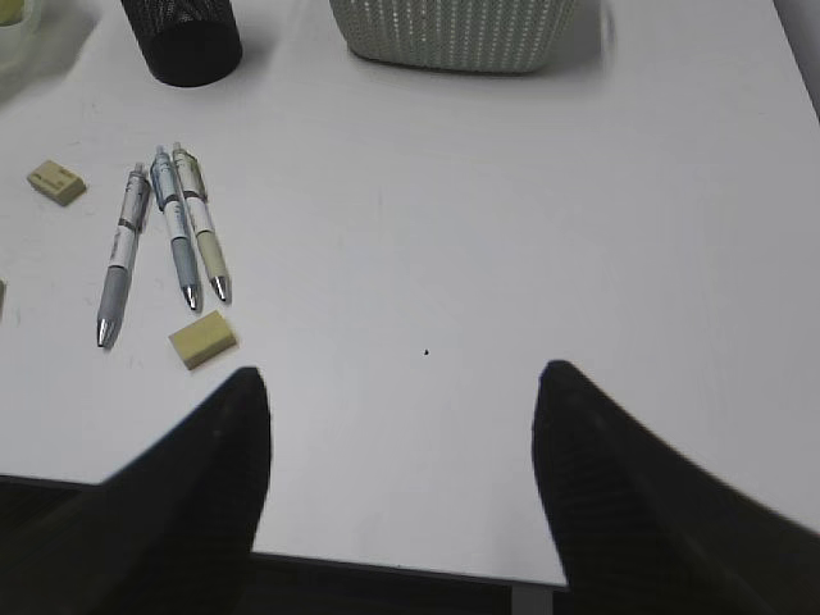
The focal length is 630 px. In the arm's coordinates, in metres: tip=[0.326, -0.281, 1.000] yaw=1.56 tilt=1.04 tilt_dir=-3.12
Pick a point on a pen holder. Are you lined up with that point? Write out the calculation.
Pen holder: at (188, 39)
Where the gripper would land, going straight down: (429, 599)
Error right in the picture: about -0.156 m
Error up in the picture: about 0.354 m
Picture right, in the arm's axes = (cos(yaw), sin(yaw)) = (cos(1.56), sin(1.56)) = (0.011, 1.000)
Picture up, in the arm's axes = (-sin(yaw), cos(yaw)) = (-1.000, 0.011)
Move = error right * picture right + error up * picture up = -0.156 * (0.011, 1.000) + 0.354 * (-1.000, 0.011) = (-0.356, -0.152) m
Goal = tip + move = (0.326, -0.281) + (-0.356, -0.152) = (-0.030, -0.433) m
Length of the move = sqrt((-0.356)^2 + (-0.152)^2) = 0.387 m
Lined up (within 0.02 m)? 0.387 >= 0.02, so no
